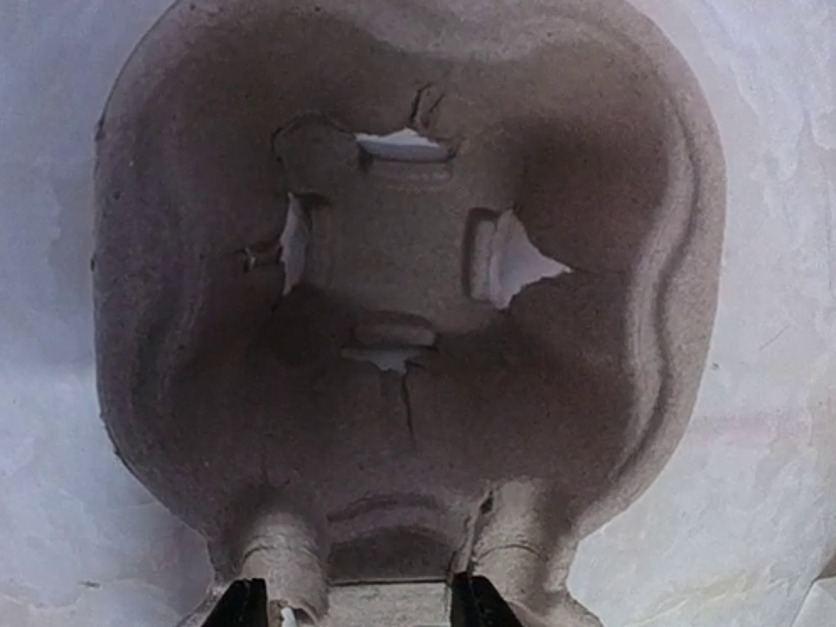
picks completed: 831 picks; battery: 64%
<question>Let me know the depth of the carrier at (401, 241). In metres, please. Round it. Leave out the unit.</question>
<answer>0.13</answer>
<question>For alignment with the carrier at (401, 241), what lateral step should the arm take in metres? Round it. Leave out the unit. Use signs: + is right.</question>
<answer>+0.01</answer>
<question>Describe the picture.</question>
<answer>A close view from above of a moulded cardboard drink holder with torn slots in its base, lying on a pale surface, with dark gripper tips at the bottom edge.</answer>
<question>For pointing straight at the carrier at (401, 241), is the needed shift up or down in the camera frame?</question>
<answer>up</answer>
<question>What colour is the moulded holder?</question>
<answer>The holder is greyish brown.</answer>
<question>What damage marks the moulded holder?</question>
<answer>Cracks and torn slits</answer>
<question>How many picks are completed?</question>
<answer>831 picks have been completed.</answer>
